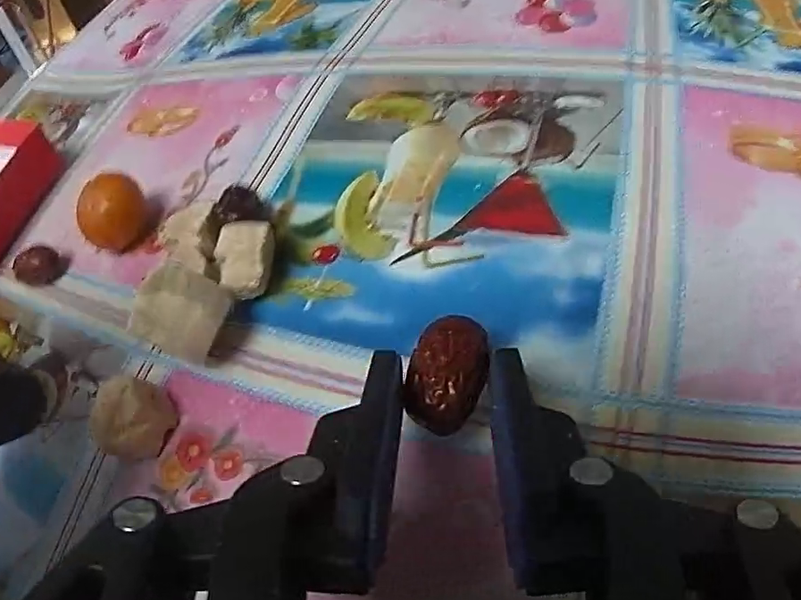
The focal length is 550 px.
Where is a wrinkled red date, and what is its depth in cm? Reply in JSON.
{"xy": [448, 387], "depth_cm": 11.7}
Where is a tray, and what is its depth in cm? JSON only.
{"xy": [33, 155], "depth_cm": 22.9}
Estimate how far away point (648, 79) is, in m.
0.205
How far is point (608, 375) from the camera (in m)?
0.133
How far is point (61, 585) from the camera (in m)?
0.047
